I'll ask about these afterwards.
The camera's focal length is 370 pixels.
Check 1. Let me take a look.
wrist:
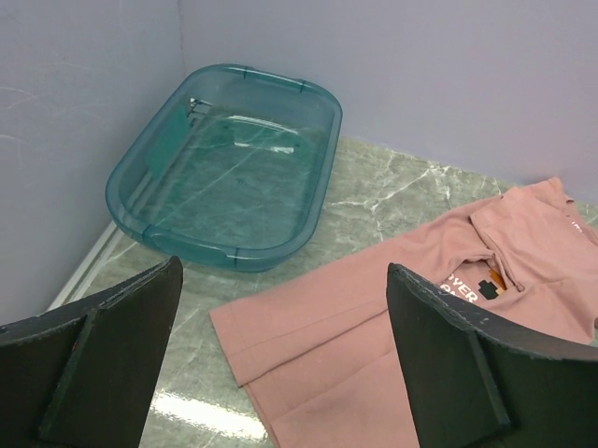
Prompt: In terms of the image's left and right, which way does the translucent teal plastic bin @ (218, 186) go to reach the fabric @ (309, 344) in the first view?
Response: right

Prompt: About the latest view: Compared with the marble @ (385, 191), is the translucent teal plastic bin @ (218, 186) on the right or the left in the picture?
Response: left

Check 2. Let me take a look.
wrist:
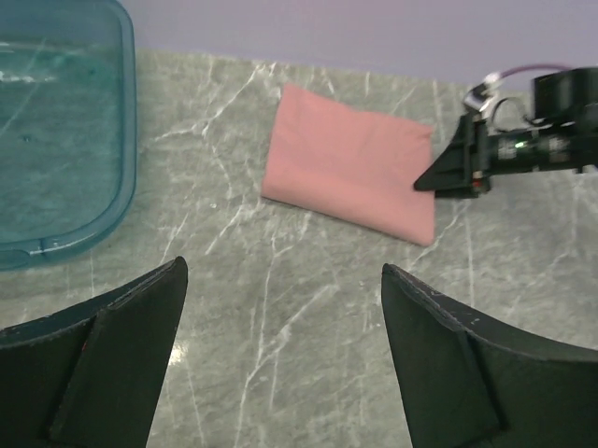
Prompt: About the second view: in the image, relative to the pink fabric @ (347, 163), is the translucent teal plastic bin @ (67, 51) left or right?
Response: left

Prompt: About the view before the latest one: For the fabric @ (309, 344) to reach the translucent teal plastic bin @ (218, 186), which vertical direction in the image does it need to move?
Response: up

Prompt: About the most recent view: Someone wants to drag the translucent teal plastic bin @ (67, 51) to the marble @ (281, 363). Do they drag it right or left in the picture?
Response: right

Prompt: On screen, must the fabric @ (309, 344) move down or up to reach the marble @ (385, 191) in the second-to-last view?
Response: up

